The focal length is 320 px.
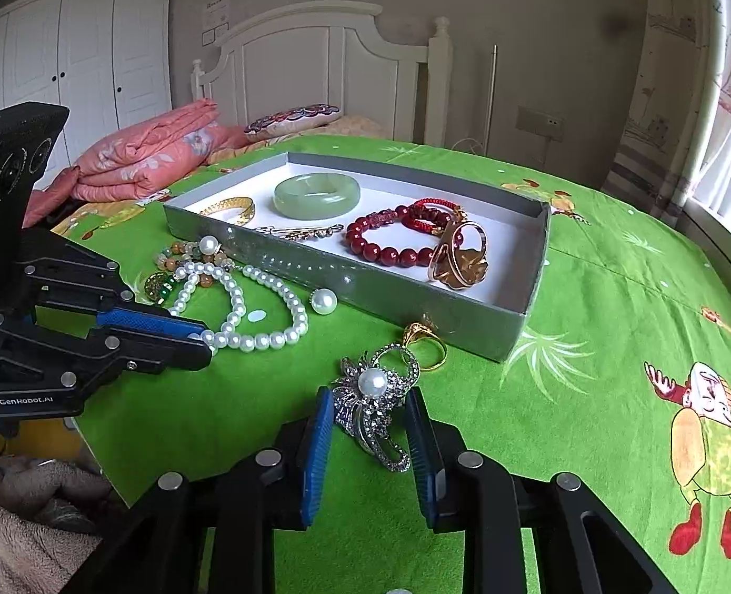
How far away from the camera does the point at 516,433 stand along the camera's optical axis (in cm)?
11.0

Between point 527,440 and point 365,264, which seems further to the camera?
point 365,264

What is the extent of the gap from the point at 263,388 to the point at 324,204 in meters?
0.163

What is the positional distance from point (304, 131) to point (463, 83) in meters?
0.573

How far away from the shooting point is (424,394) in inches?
5.03

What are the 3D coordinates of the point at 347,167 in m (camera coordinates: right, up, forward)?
(-0.018, 0.133, 0.314)

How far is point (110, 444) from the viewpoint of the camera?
0.327 feet

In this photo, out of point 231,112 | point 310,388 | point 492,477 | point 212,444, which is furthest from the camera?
point 231,112

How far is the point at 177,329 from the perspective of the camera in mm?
129

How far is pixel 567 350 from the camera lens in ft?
0.479

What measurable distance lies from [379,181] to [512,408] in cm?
24.7

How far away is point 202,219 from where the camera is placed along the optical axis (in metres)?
0.203

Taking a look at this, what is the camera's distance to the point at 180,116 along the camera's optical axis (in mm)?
942

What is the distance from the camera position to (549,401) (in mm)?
122

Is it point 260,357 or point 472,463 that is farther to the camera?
point 260,357

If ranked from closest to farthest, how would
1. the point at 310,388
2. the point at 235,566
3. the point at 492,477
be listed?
the point at 235,566
the point at 492,477
the point at 310,388

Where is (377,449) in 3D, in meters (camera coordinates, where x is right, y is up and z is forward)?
(0.004, -0.054, 0.106)

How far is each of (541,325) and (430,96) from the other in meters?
1.088

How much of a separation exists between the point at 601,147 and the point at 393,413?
1.167 m

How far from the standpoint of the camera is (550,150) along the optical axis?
0.901 m

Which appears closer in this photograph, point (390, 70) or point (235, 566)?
point (235, 566)

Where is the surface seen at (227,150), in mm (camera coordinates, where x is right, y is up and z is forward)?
(-513, 555, 1048)

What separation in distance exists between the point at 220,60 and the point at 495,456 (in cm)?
194.7
